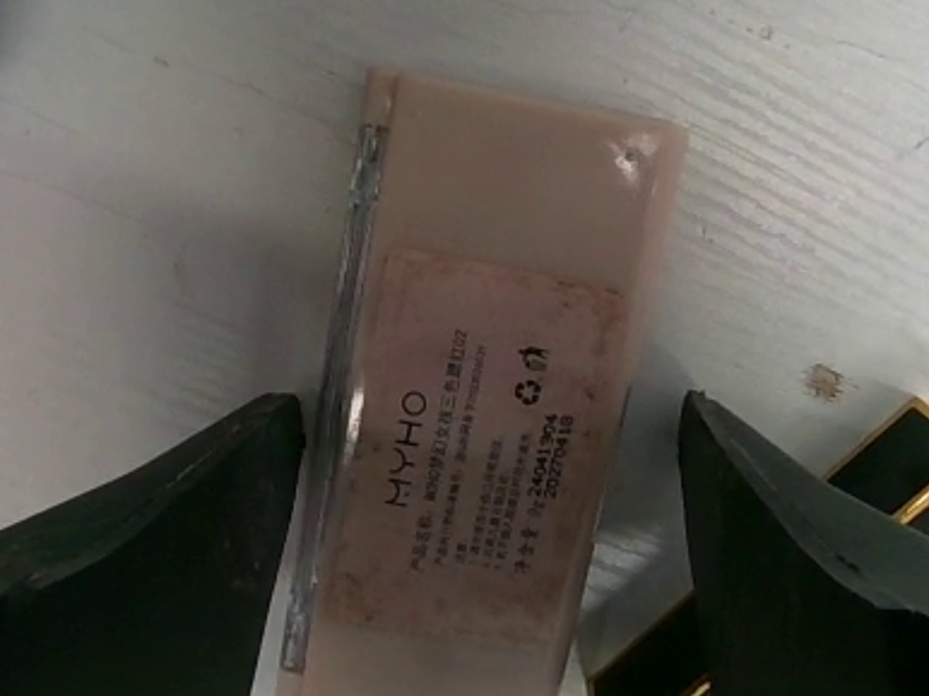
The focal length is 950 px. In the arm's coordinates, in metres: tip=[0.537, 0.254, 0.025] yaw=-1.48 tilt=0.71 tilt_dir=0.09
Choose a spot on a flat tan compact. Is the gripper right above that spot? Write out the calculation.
Flat tan compact: at (492, 244)
Where the gripper would land: (487, 420)
Offset right in the picture: about 0.001 m
Offset up in the picture: about 0.029 m
Picture right, in the arm's axes = (cos(yaw), sin(yaw)) = (cos(-1.48), sin(-1.48)) = (0.091, -0.996)
Picture up, in the arm's axes = (-sin(yaw), cos(yaw)) = (0.996, 0.091)
Move = offset right * picture right + offset up * picture up = 0.001 * (0.091, -0.996) + 0.029 * (0.996, 0.091) = (0.029, 0.002) m
New position = tip + move = (0.537, 0.254) + (0.029, 0.002) = (0.566, 0.256) m
Distance to move = sqrt(0.029^2 + 0.002^2) = 0.029 m
Lined up (within 0.02 m)? 0.029 >= 0.02, so no
